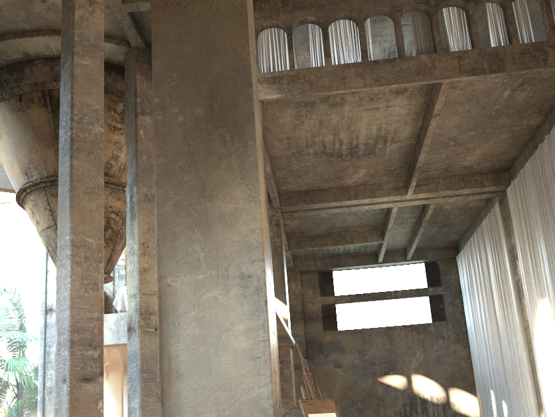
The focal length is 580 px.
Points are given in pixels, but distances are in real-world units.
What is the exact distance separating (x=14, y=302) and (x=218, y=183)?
4748 cm

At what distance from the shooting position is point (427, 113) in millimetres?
16258

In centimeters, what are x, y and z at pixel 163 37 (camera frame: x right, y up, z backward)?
(-126, 186, -676)

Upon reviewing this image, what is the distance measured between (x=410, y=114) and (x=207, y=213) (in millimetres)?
11789

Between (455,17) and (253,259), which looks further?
(455,17)

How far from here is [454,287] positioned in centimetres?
2888

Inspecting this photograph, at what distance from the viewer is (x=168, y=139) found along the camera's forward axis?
6.32 meters

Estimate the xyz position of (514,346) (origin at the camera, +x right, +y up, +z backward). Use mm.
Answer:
(8516, -4937, -20423)

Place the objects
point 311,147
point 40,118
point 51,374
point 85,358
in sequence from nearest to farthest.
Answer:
point 85,358, point 40,118, point 51,374, point 311,147

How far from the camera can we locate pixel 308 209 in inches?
854

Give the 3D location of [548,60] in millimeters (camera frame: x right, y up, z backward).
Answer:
(6228, 3359, -13887)

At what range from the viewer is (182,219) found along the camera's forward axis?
236 inches

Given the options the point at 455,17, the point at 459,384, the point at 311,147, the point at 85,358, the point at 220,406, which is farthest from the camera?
the point at 459,384

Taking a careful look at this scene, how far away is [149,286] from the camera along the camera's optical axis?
23.0ft

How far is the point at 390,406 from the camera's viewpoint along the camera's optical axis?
89.1 ft

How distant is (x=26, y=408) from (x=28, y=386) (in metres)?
1.80

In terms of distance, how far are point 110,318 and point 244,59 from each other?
8.51m

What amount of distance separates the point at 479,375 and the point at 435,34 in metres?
16.8

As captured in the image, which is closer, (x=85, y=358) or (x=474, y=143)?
(x=85, y=358)

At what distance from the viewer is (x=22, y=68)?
27.2 ft

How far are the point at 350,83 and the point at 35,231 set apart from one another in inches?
2025

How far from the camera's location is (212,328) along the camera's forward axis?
5.57 m

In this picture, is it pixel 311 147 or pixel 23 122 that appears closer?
pixel 23 122
